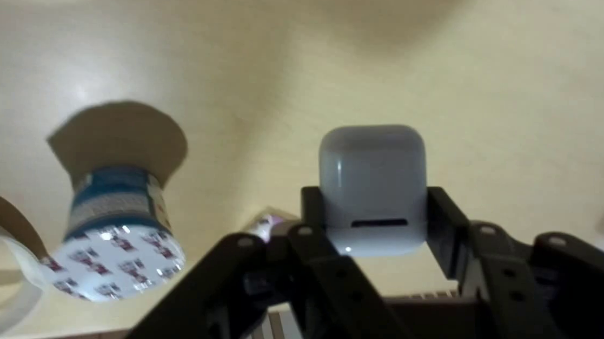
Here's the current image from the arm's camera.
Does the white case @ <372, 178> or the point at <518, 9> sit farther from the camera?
the point at <518, 9>
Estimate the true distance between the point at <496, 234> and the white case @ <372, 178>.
4.9 centimeters
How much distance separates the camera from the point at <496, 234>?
12.3 centimeters
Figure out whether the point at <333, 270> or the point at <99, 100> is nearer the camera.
the point at <333, 270>
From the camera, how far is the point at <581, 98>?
51.3 centimeters
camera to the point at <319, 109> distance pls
38.0 centimeters
